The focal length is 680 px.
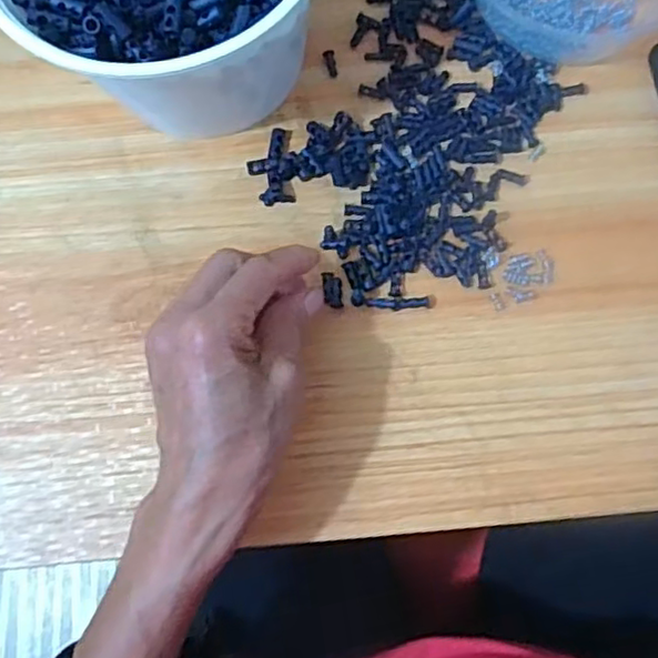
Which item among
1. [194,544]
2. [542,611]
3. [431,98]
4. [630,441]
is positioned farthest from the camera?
[542,611]

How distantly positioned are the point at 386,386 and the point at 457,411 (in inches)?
1.55

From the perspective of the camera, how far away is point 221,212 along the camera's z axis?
1.278 ft

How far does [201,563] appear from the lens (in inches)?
11.42

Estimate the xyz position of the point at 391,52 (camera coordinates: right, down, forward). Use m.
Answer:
(0.039, -0.173, 0.398)

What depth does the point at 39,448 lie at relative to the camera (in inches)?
15.07

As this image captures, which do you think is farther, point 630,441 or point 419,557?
point 419,557

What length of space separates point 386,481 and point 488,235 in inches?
5.65

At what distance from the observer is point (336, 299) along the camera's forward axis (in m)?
0.37

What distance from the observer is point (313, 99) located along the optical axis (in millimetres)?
396

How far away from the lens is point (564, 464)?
0.35 meters

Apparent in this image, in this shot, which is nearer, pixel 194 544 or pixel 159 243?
pixel 194 544

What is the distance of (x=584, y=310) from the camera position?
0.36 m

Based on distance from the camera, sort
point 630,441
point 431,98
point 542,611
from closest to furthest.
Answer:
point 630,441
point 431,98
point 542,611

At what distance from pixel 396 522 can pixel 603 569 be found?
8.40 inches

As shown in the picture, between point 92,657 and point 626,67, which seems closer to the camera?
point 92,657

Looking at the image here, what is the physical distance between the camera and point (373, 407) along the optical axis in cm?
36.7

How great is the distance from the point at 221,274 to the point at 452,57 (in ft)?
0.67

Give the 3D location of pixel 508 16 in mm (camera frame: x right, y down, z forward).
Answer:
(112, -195, 392)

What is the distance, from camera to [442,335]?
369 mm

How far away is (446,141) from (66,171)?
0.23 meters

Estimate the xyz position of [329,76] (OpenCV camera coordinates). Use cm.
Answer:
(0.1, -15.7, 39.9)

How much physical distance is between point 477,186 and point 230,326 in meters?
0.18
